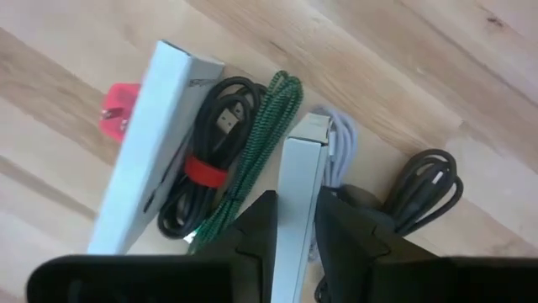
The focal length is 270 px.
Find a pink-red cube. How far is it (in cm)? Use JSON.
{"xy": [118, 109], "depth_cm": 16.3}
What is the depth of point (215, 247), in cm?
6.2
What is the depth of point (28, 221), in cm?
22.8
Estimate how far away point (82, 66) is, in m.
0.197
